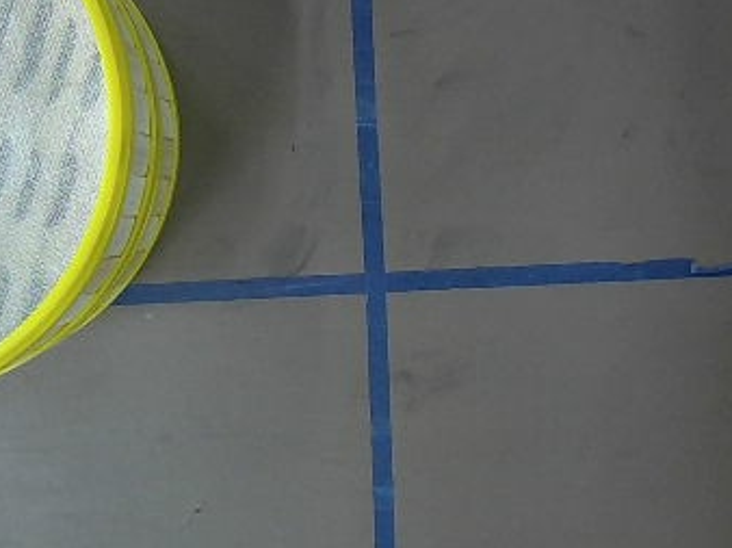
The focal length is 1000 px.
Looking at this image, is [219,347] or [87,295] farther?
[219,347]

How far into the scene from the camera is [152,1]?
47.3cm

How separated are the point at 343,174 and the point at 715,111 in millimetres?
181

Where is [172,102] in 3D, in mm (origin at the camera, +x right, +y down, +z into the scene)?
(-90, -80, 461)

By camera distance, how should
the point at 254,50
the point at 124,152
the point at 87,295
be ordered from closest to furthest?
the point at 124,152
the point at 87,295
the point at 254,50

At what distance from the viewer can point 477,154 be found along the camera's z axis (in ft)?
1.589

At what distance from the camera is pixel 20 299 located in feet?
1.307

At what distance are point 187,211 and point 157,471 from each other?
13.0 centimetres

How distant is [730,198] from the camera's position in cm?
49.0

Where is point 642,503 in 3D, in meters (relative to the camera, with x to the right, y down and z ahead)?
(0.135, 0.113, 0.502)

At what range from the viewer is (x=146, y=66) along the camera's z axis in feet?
1.334

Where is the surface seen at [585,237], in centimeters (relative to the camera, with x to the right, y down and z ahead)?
(10.6, -1.8, 48.9)

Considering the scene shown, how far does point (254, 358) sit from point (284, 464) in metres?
0.055

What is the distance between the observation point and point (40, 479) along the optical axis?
49.2cm

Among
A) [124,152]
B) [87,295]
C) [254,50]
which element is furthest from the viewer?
[254,50]

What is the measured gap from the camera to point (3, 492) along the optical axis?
49.2 cm

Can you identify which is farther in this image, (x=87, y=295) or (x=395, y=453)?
(x=395, y=453)

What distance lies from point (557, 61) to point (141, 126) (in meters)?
0.208

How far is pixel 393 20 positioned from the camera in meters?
0.477

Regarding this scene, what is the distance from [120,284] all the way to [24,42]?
0.115 meters

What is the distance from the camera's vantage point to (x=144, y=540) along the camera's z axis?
19.53 inches

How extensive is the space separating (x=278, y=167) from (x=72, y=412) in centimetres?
15.8

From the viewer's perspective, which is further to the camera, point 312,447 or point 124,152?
point 312,447
